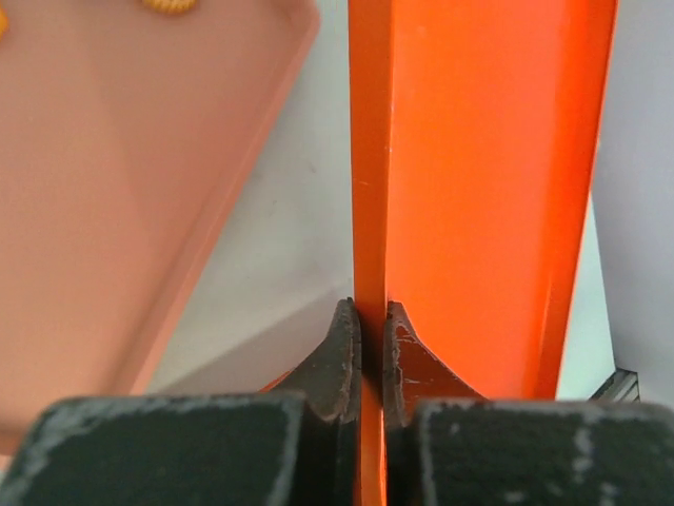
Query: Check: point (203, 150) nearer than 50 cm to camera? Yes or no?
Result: Yes.
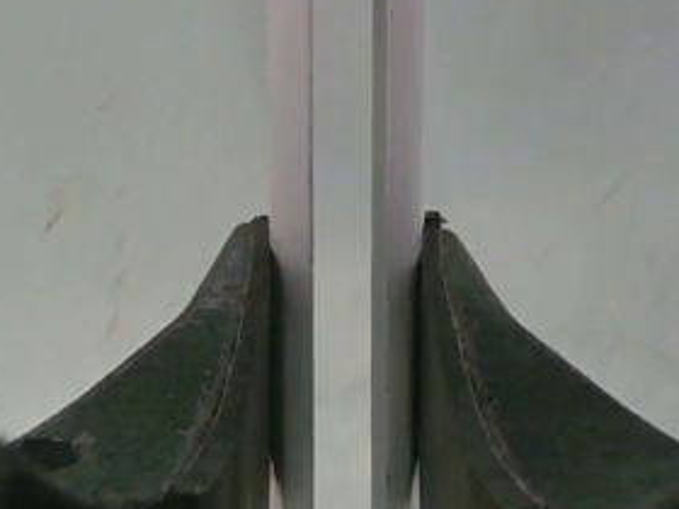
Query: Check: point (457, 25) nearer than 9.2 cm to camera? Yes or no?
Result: No.
